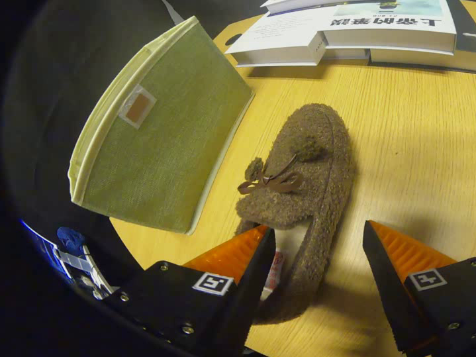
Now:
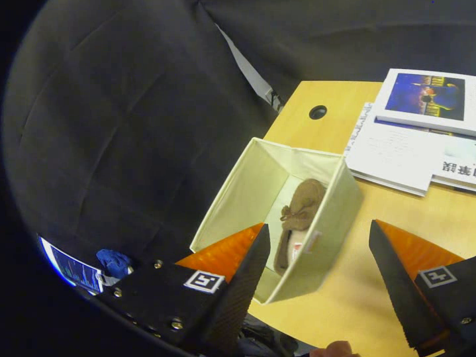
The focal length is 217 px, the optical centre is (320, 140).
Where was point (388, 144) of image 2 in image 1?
[273, 26]
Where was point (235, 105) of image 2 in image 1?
hidden
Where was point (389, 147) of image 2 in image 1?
[274, 27]
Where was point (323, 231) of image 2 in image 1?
[164, 94]
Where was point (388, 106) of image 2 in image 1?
out of view
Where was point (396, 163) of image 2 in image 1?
[276, 35]
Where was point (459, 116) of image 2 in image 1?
out of view
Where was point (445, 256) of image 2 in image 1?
on the gripper
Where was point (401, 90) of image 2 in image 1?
out of view
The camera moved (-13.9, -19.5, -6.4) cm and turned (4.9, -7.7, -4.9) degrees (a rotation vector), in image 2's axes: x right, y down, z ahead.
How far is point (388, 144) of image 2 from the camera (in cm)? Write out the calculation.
In image 1: (273, 26)
Lens distortion: too large to triangulate
Estimated depth ≈ 38.3 cm
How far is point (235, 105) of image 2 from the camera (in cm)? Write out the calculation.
In image 1: hidden, so can't triangulate
Estimated depth ≈ 92.2 cm
